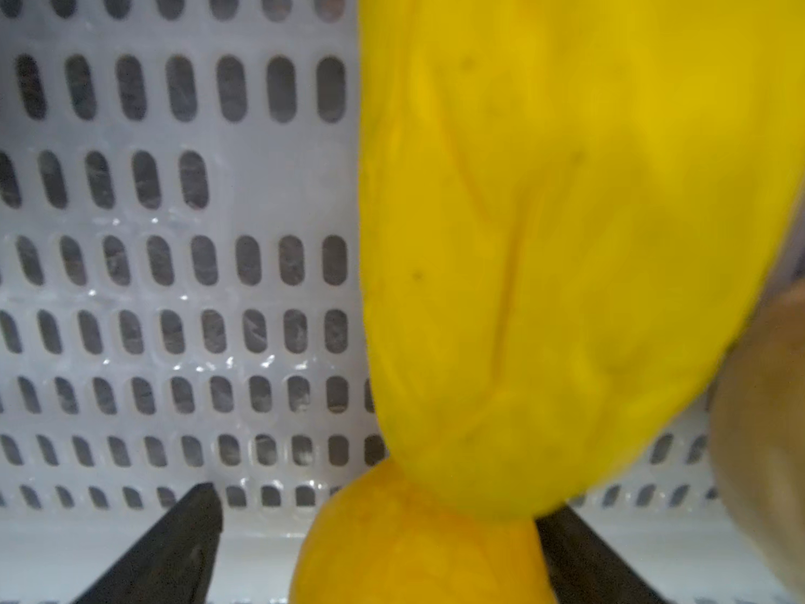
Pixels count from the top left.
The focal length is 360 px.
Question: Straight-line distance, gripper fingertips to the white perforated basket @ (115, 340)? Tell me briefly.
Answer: From the end effector fingertips to the white perforated basket @ (115, 340) it is 7.3 centimeters.

